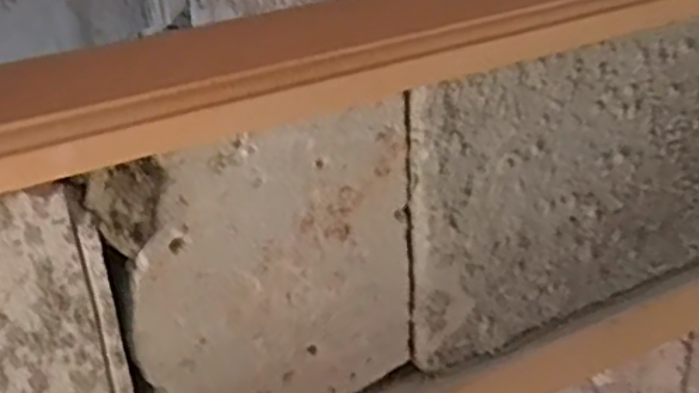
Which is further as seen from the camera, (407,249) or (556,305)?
(556,305)

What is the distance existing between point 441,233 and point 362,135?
0.085 meters

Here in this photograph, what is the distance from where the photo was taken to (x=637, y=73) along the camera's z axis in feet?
1.578

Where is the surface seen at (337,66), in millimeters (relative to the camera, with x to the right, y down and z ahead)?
(-6, -62, 374)

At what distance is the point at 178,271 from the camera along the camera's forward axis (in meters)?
0.401

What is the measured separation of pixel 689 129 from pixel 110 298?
37.8 cm

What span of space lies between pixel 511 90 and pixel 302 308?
6.61 inches

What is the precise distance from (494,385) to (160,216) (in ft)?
0.846

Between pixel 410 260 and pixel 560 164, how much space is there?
0.352 feet

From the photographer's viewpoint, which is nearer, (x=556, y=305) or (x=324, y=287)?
(x=324, y=287)

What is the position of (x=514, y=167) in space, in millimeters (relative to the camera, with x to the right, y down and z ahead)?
(94, -17, 461)

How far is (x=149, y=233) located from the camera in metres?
0.380

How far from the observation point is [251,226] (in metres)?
0.410

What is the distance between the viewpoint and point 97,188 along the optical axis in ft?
1.180

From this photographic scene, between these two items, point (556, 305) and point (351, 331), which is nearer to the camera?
point (351, 331)

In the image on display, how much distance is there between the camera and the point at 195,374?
1.421 ft

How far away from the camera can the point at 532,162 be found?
46.6 centimetres

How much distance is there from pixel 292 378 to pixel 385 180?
0.421 feet

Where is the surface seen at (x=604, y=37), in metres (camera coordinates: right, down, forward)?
(0.146, -0.092, 0.454)

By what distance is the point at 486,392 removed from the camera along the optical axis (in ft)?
1.718

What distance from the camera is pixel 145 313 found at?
1.322ft
